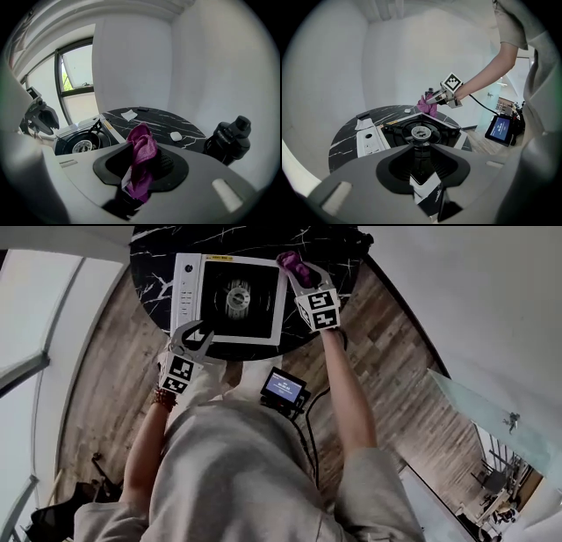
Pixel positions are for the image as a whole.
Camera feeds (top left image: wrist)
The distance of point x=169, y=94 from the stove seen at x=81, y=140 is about 110.8 cm.
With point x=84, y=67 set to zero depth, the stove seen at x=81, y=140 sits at -73.6 cm.
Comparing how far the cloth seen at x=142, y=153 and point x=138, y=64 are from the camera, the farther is point x=138, y=64.
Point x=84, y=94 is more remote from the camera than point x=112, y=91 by 18.0 cm.
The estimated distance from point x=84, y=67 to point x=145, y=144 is 160.9 cm.
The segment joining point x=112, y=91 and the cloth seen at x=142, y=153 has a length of 83.1 cm.
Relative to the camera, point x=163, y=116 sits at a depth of 49.4 cm.
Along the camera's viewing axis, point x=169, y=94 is 98.4 cm out.
